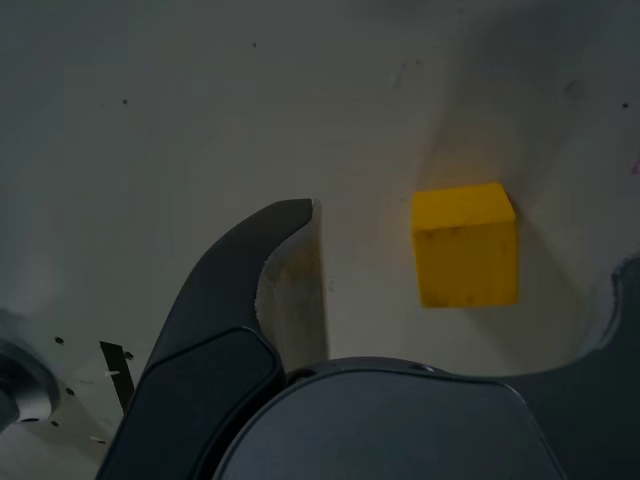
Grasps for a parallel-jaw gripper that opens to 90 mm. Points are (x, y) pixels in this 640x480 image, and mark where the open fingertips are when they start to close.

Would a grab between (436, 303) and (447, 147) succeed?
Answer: Yes

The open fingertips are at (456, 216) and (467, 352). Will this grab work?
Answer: No

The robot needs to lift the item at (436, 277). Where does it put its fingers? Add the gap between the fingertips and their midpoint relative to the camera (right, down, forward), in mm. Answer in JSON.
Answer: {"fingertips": [[391, 237], [534, 227]], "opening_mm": 60, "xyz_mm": [63, -3, 172]}

